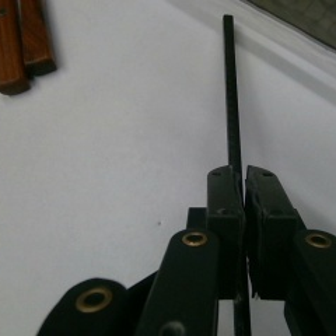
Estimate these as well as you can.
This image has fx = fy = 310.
depth of the surface at (295,90)
Answer:
Close to 15.6 centimetres.
What's the camera's distance to the thin black chopstick at (231,90)?
Answer:
Estimated at 15.5 centimetres.
Need depth of the surface at (20,73) from the camera.
Answer:
It's 18.2 centimetres away.
Quick one: depth of the surface at (311,104)?
Answer:
Roughly 15.0 centimetres.
How far does the surface at (295,90) sit from the thin black chopstick at (231,90)?
Answer:
Close to 3.6 centimetres.
